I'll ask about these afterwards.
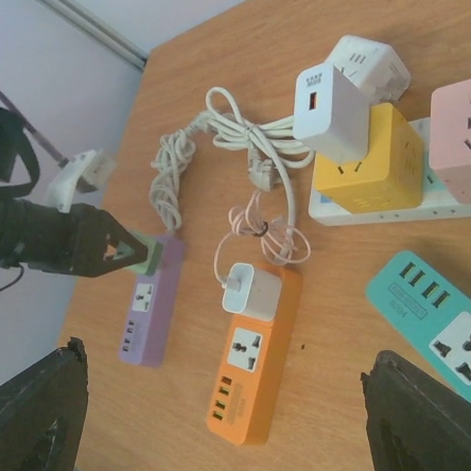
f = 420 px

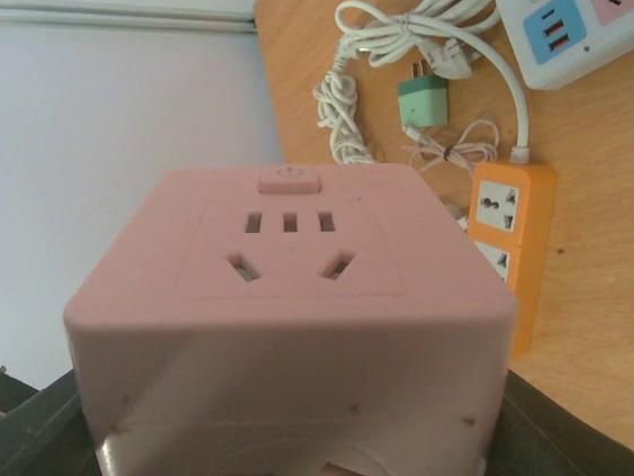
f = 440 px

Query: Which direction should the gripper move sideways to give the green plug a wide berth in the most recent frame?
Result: left
